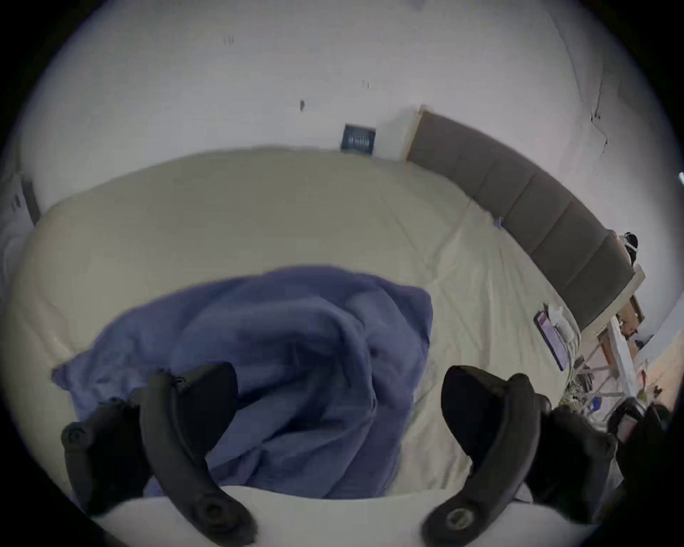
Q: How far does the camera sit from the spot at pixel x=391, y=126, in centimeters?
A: 85.3 cm
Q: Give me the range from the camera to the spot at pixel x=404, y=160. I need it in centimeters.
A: 96.1 cm
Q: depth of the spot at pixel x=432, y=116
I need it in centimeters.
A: 72.1 cm
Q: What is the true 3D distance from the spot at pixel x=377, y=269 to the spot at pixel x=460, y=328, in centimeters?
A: 16.1 cm
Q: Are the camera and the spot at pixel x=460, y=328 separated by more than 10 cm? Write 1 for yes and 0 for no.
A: 1
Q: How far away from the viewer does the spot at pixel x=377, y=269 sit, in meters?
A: 0.309 m
